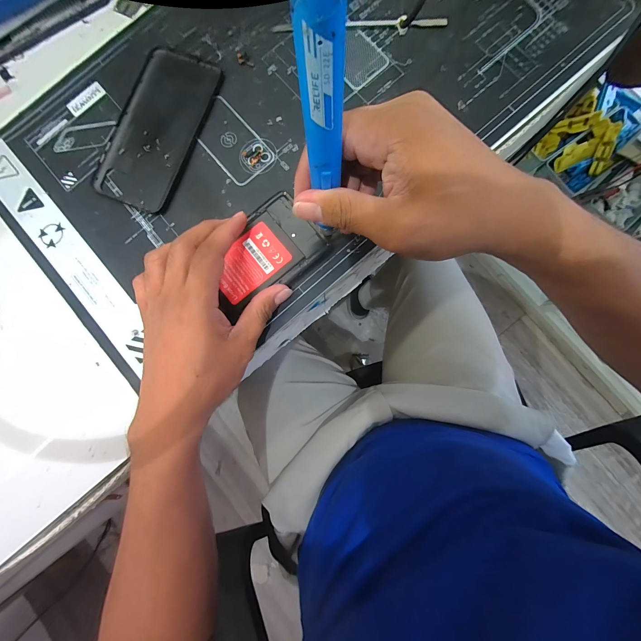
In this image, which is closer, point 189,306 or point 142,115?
point 189,306

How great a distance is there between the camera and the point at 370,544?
23.0 centimetres

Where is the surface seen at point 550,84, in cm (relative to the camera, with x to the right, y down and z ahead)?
(21.4, -22.0, 26.9)

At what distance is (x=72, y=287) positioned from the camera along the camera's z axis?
0.271 m

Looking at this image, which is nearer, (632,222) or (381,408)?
(381,408)

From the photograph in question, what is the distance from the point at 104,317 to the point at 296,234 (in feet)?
0.629

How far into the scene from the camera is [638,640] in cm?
12.7

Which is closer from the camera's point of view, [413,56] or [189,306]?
[189,306]

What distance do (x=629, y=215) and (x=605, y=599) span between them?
2.868ft

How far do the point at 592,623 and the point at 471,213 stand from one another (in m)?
0.205

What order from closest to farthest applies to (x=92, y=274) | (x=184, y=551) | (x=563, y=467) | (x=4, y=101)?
(x=184, y=551), (x=92, y=274), (x=4, y=101), (x=563, y=467)

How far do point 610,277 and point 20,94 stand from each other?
1.784 feet

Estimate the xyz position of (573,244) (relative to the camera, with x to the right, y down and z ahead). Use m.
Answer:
(0.142, -0.042, 0.162)

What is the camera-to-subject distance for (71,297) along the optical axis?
271 mm

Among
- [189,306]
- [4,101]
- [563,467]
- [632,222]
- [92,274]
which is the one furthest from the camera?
[632,222]

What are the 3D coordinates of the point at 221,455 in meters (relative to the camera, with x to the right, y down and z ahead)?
(-0.359, 0.489, 1.047)

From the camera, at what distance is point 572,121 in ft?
2.277

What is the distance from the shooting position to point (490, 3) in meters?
0.280

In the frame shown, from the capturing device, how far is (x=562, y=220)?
0.158 m

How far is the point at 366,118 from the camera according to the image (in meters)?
0.149

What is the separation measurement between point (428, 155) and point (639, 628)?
0.238 meters

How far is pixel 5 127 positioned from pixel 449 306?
572 mm

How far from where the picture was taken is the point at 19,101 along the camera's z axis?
30.2 centimetres
